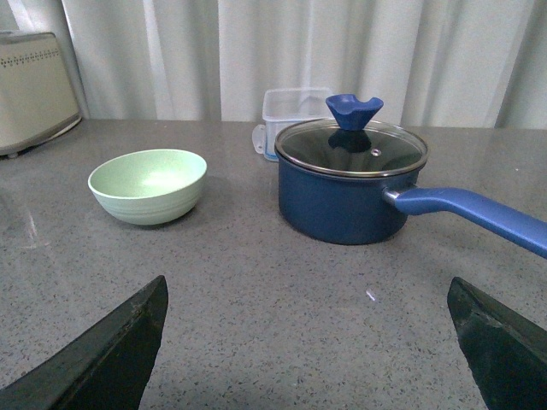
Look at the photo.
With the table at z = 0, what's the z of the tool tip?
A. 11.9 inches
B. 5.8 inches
B
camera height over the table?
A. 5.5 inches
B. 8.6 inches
B
